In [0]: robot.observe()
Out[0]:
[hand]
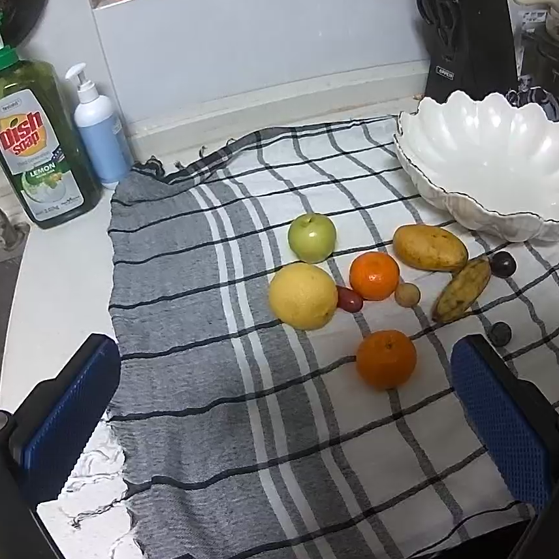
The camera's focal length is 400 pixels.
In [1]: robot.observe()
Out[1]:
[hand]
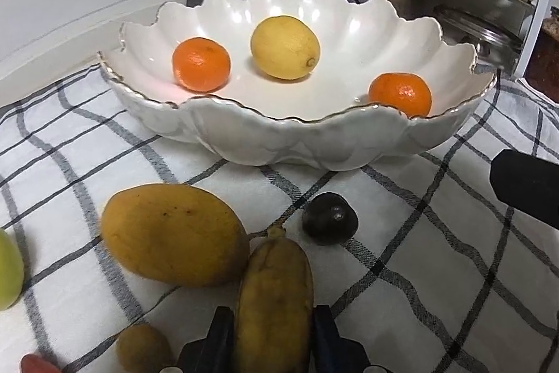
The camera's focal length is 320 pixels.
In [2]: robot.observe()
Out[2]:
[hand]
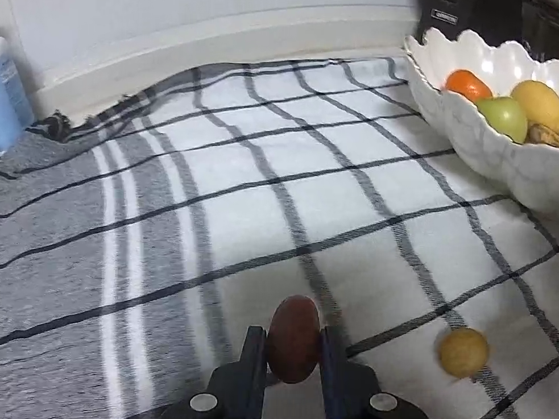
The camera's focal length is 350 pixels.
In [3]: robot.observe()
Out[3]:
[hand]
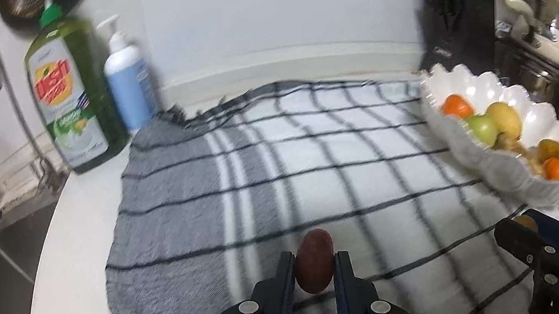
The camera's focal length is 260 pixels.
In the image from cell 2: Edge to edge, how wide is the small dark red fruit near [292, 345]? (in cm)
Roughly 1.8 centimetres.
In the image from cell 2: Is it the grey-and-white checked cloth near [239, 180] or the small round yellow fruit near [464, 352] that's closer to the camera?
The small round yellow fruit.
